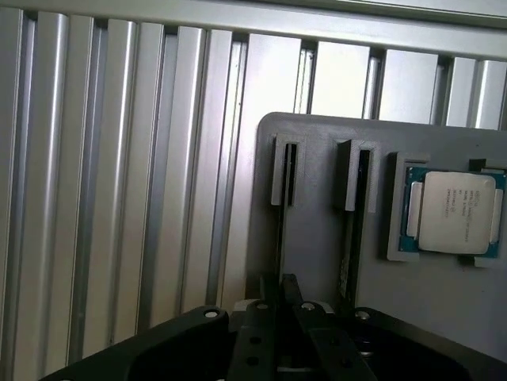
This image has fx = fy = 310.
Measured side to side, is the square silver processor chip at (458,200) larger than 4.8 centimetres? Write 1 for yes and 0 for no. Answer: 0
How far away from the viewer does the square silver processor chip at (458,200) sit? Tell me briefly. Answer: 15.8 centimetres from the camera.
